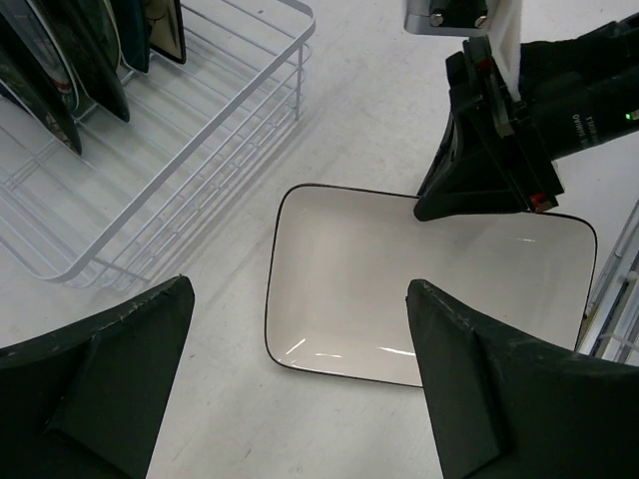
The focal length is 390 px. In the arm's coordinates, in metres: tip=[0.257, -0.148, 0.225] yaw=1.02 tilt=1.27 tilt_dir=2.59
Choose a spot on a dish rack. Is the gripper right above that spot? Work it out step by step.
Dish rack: pixel (96, 219)
Going straight down, the gripper lands at: (311, 351)
Error right in the image ≈ -0.222 m
Error up in the image ≈ 0.132 m
Image right, in the arm's axes = (cos(yaw), sin(yaw)) = (cos(1.02), sin(1.02)) = (0.523, 0.852)
Image up, in the arm's axes = (-sin(yaw), cos(yaw)) = (-0.852, 0.523)
Move = error right × image right + error up × image up = -0.222 × (0.523, 0.852) + 0.132 × (-0.852, 0.523) = (-0.229, -0.120) m
Target = tip + move = (0.257, -0.148) + (-0.229, -0.120) = (0.028, -0.268) m
Length of the move = √((-0.229)² + (-0.120)²) = 0.259 m
Lined up (within 0.02 m)? 0.259 ≥ 0.02, so no
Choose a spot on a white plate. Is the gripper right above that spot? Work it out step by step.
White plate: pixel (351, 248)
Going straight down, the gripper lands at: (311, 351)
Error right in the image ≈ 0.036 m
Error up in the image ≈ 0.082 m
Image right, in the arm's axes = (cos(yaw), sin(yaw)) = (cos(1.02), sin(1.02)) = (0.523, 0.852)
Image up, in the arm's axes = (-sin(yaw), cos(yaw)) = (-0.852, 0.523)
Move = error right × image right + error up × image up = 0.036 × (0.523, 0.852) + 0.082 × (-0.852, 0.523) = (-0.051, 0.074) m
Target = tip + move = (0.257, -0.148) + (-0.051, 0.074) = (0.206, -0.074) m
Length of the move = √((-0.051)² + 0.074²) = 0.090 m
Lined up (within 0.02 m)? 0.090 ≥ 0.02, so no
